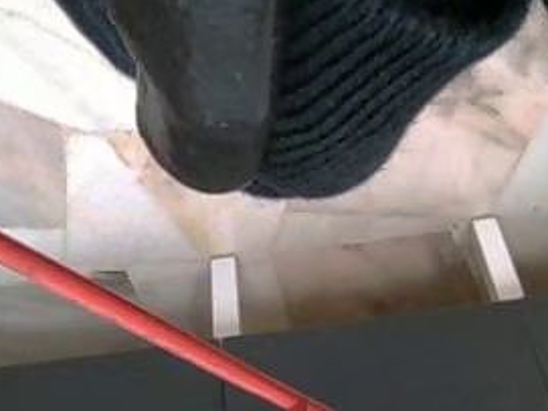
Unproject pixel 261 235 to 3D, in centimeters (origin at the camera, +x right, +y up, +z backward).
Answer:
(-2.0, -4.5, -120.8)

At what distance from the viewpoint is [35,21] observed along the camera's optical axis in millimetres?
916

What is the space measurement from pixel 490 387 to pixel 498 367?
0.03 meters

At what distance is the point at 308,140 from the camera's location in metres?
0.08

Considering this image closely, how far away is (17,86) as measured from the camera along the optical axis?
97.5 centimetres

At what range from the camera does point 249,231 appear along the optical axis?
119.8 cm

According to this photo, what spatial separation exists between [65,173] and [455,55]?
105.3 cm

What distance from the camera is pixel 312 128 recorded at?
2.98 inches

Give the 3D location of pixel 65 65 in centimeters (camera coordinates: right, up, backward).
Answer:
(-24.8, 16.5, -96.1)

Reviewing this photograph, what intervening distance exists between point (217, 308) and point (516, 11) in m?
1.09

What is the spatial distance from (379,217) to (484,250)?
0.16 m

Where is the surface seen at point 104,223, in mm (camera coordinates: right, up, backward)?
(-244, -26, -1158)

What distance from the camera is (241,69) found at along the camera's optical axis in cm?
7.5

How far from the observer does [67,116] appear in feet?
3.33

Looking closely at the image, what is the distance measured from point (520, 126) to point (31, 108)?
0.64m

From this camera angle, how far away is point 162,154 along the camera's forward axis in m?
0.09

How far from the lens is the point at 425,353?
96.9 centimetres
